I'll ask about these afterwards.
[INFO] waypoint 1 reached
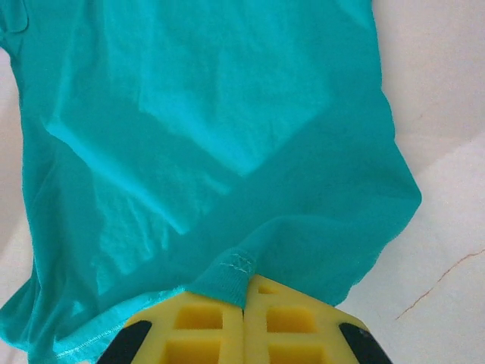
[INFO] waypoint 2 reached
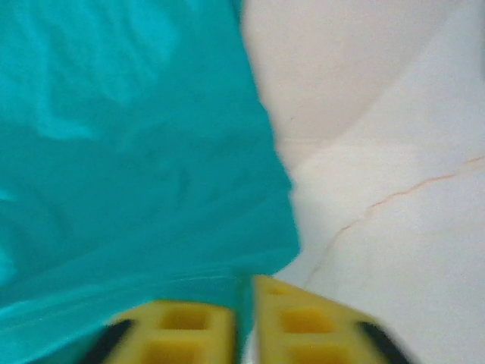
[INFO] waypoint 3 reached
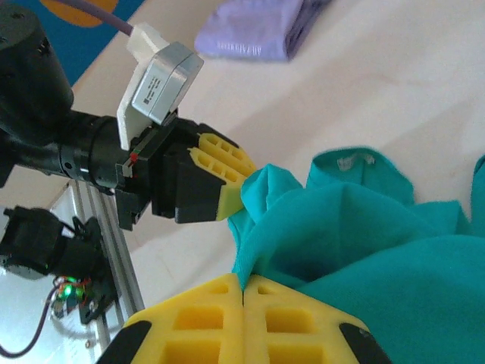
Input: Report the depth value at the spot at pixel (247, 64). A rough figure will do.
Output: 51 cm
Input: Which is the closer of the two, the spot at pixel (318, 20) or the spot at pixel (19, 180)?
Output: the spot at pixel (318, 20)
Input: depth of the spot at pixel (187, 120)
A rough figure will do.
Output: 25 cm
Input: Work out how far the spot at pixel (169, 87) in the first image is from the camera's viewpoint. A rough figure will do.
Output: 28 cm
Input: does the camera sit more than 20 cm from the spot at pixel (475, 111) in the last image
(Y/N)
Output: Y
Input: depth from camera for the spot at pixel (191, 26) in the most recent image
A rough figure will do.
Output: 68 cm
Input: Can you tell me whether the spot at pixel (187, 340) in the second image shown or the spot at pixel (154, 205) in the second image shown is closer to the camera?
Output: the spot at pixel (187, 340) in the second image shown
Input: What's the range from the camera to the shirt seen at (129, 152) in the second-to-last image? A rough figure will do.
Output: 26 cm
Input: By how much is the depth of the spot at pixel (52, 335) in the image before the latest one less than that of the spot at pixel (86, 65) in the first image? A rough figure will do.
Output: 10 cm
